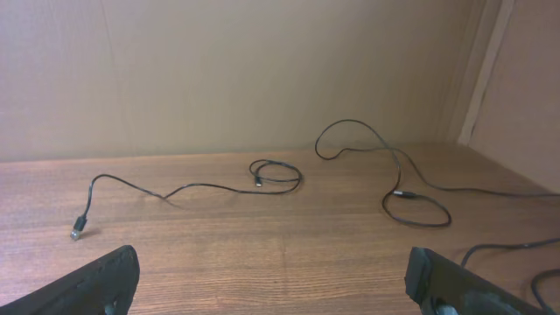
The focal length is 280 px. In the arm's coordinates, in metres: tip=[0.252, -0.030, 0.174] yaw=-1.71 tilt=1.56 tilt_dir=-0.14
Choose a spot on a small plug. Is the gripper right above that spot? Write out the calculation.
Small plug: pixel (80, 221)
Going straight down, the gripper lands: below the picture
Gap right in the picture ≈ -0.267 m
Gap up in the picture ≈ 0.234 m
Picture right, in the arm's axes = (cos(yaw), sin(yaw)) = (cos(-1.71), sin(-1.71)) = (-0.139, -0.990)
Picture up, in the arm's axes = (-sin(yaw), cos(yaw)) = (0.990, -0.139)
Move = gap right × picture right + gap up × picture up = -0.267 × (-0.139, -0.990) + 0.234 × (0.990, -0.139) = (0.269, 0.232) m
New position = tip + move = (0.252, -0.030) + (0.269, 0.232) = (0.521, 0.202) m
Length of the move = √(0.269² + 0.232²) = 0.355 m
Lined up (within 0.02 m)? 0.355 ≥ 0.02, so no
